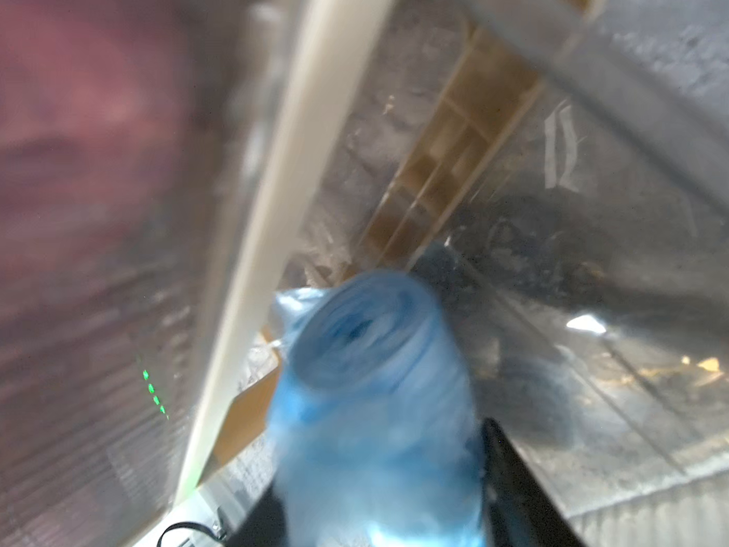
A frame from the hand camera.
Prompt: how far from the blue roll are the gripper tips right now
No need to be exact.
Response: 2cm

